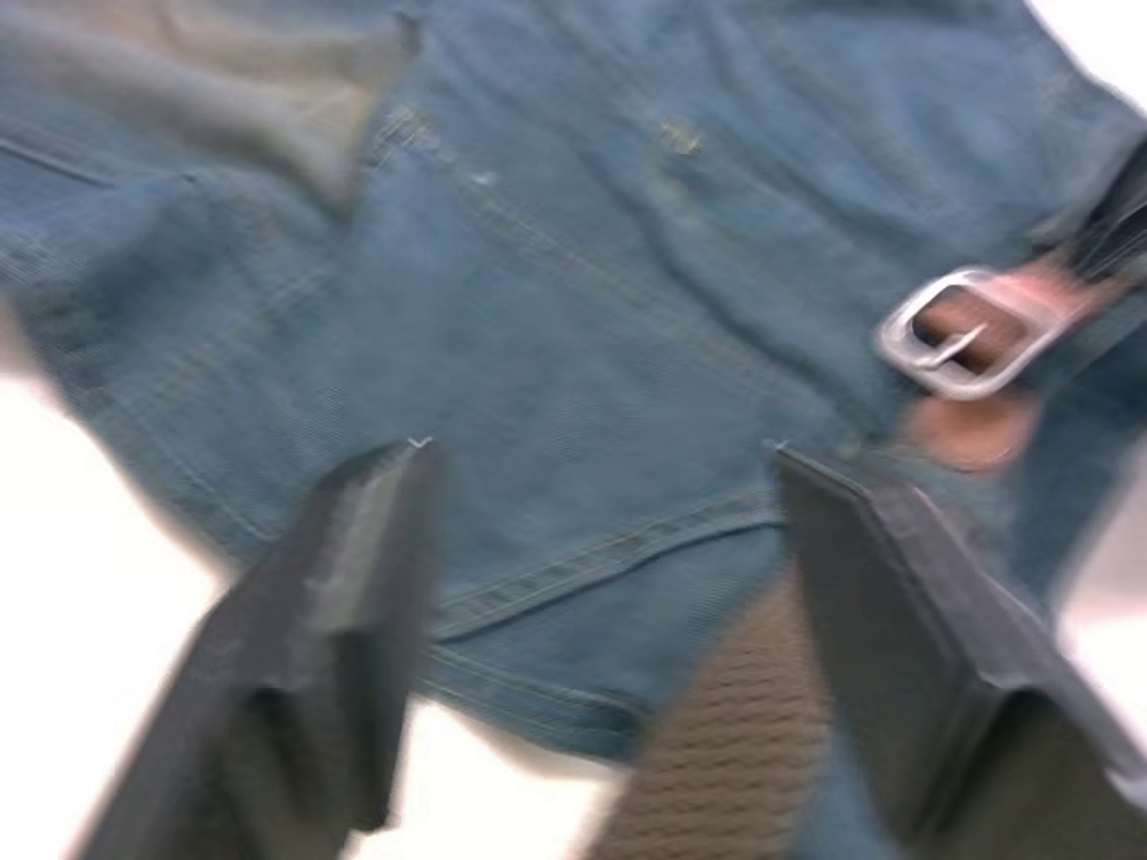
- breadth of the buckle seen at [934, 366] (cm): 4.5
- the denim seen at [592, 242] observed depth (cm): 25.4
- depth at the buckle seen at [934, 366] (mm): 229
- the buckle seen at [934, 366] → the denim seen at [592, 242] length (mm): 123
